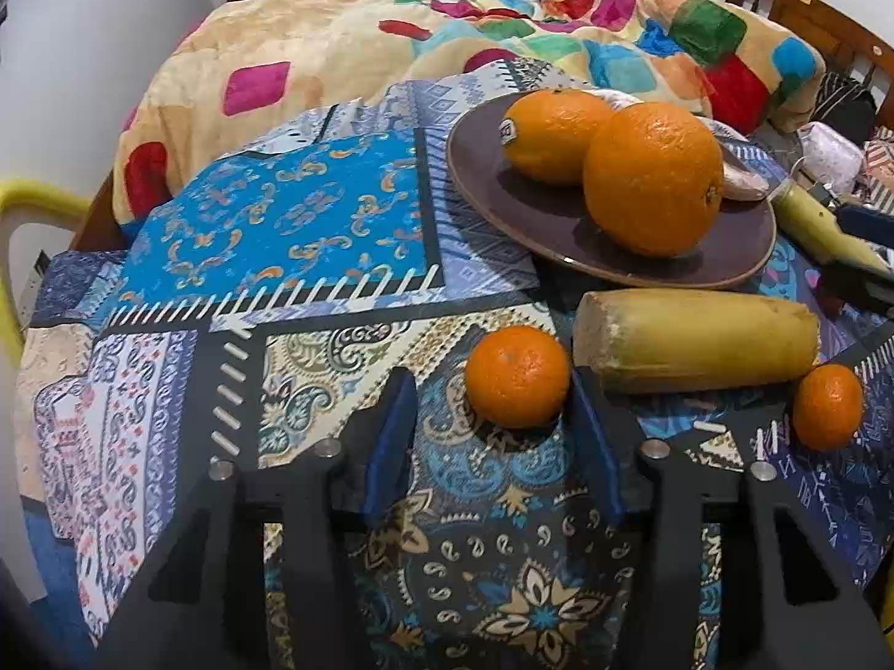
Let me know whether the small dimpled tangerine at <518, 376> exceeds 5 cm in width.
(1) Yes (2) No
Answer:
(2) No
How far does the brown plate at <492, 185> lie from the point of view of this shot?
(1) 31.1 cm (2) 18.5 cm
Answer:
(2) 18.5 cm
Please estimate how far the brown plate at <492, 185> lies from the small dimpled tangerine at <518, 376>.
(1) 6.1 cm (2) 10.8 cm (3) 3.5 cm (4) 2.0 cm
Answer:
(2) 10.8 cm
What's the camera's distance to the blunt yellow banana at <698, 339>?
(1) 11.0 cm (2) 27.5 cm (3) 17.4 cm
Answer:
(1) 11.0 cm
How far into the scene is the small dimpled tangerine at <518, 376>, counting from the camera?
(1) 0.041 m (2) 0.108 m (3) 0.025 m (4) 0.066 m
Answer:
(2) 0.108 m
